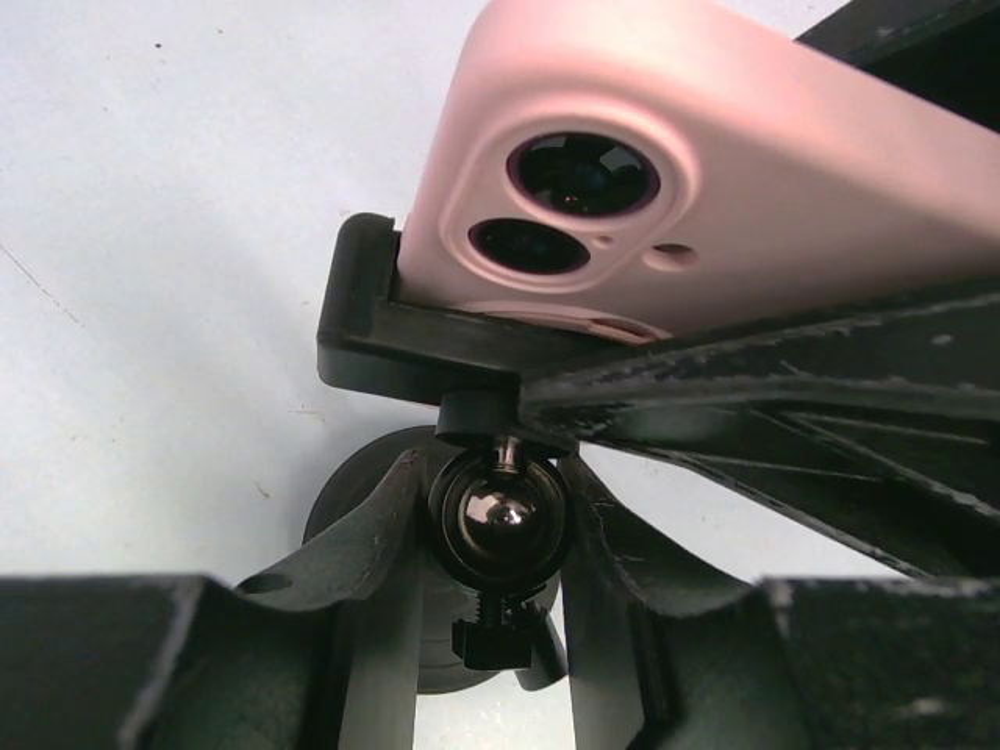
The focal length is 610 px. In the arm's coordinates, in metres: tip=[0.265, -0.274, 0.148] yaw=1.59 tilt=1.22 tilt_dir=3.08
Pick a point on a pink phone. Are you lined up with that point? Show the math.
Pink phone: at (703, 142)
Going straight down, the gripper lands at: (497, 452)
Error right in the picture ≈ 0.003 m
Error up in the picture ≈ 0.012 m
Picture right, in the arm's axes = (cos(yaw), sin(yaw)) = (cos(1.59), sin(1.59)) = (-0.019, 1.000)
Picture up, in the arm's axes = (-sin(yaw), cos(yaw)) = (-1.000, -0.019)
Move = error right · picture right + error up · picture up = 0.003 · (-0.019, 1.000) + 0.012 · (-1.000, -0.019) = (-0.012, 0.003) m
Target = tip + move = (0.265, -0.274) + (-0.012, 0.003) = (0.253, -0.271) m
Length of the move = √((-0.012)² + 0.003²) = 0.012 m
Lined up (within 0.02 m)? 0.012 < 0.02, so yes
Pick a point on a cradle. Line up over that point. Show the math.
Cradle: at (375, 335)
Going straight down, the gripper lands at: (497, 452)
Error right in the picture ≈ -0.031 m
Error up in the picture ≈ 0.009 m
Picture right, in the arm's axes = (cos(yaw), sin(yaw)) = (cos(1.59), sin(1.59)) = (-0.019, 1.000)
Picture up, in the arm's axes = (-sin(yaw), cos(yaw)) = (-1.000, -0.019)
Move = error right · picture right + error up · picture up = -0.031 · (-0.019, 1.000) + 0.009 · (-1.000, -0.019) = (-0.008, -0.031) m
Target = tip + move = (0.265, -0.274) + (-0.008, -0.031) = (0.257, -0.305) m
Length of the move = √((-0.008)² + (-0.031)²) = 0.032 m
Lined up already (within 0.02 m)? 0.032 ≥ 0.02, so no
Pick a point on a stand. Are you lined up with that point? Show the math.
Stand: at (499, 524)
Going straight down, the gripper lands at: (497, 452)
Error right in the picture ≈ -0.009 m
Error up in the picture ≈ -0.023 m
Picture right, in the arm's axes = (cos(yaw), sin(yaw)) = (cos(1.59), sin(1.59)) = (-0.019, 1.000)
Picture up, in the arm's axes = (-sin(yaw), cos(yaw)) = (-1.000, -0.019)
Move = error right · picture right + error up · picture up = -0.009 · (-0.019, 1.000) + (-0.023) · (-1.000, -0.019) = (0.023, -0.009) m
Target = tip + move = (0.265, -0.274) + (0.023, -0.009) = (0.288, -0.283) m
Length of the move = √(0.023² + (-0.009)²) = 0.025 m
Lined up (within 0.02 m)? 0.025 ≥ 0.02, so no
